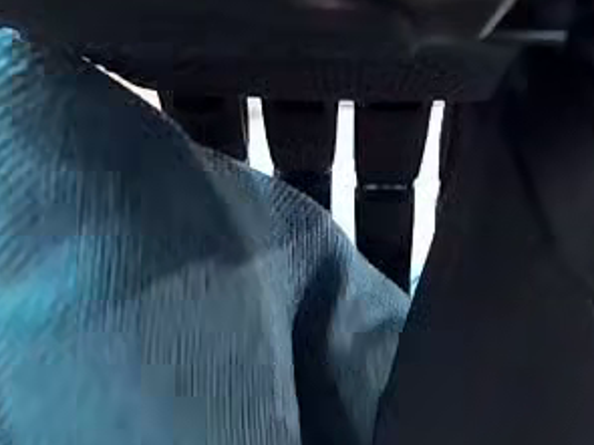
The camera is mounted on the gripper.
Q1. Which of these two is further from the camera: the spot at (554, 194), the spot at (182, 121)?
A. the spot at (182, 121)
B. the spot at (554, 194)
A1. A. the spot at (182, 121)

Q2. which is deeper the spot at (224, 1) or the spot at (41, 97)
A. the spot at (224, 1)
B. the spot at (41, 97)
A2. B. the spot at (41, 97)

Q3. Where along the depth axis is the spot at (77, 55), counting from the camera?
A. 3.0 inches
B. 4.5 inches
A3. A. 3.0 inches

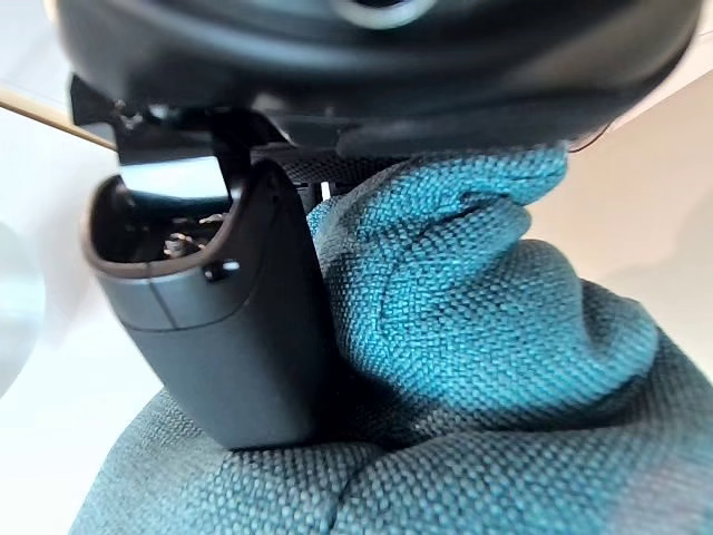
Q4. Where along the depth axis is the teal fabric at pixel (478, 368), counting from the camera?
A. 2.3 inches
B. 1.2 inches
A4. A. 2.3 inches

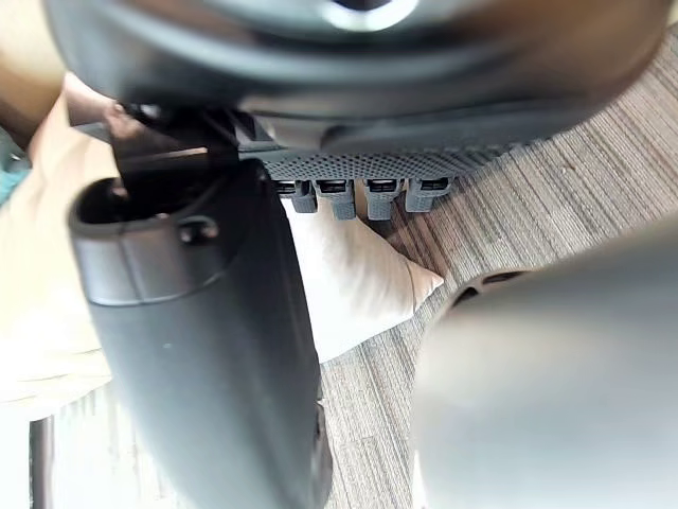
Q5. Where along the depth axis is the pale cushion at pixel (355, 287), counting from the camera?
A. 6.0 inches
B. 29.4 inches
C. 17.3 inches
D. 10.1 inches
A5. C. 17.3 inches

